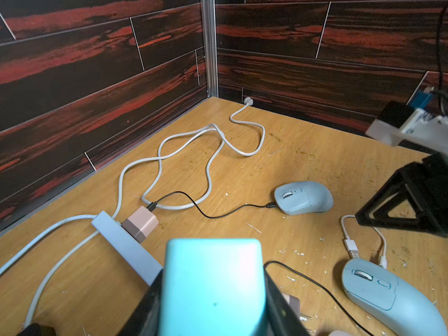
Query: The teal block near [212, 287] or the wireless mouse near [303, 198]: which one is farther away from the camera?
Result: wireless mouse
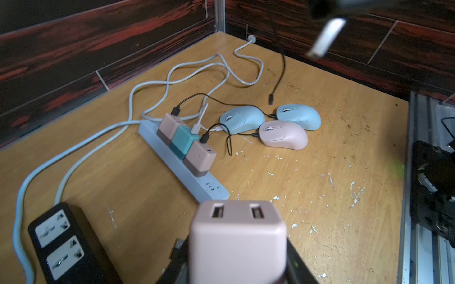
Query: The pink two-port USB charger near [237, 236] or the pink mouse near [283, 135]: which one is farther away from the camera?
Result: pink mouse
